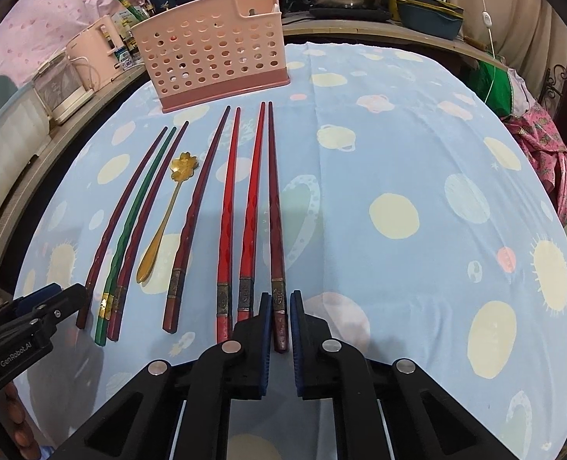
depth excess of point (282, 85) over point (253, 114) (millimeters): 37
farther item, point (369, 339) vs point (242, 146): point (242, 146)
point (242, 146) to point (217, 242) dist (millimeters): 97
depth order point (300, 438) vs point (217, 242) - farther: point (217, 242)
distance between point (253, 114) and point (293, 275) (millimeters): 183
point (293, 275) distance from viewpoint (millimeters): 132
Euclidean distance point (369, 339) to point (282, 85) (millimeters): 293
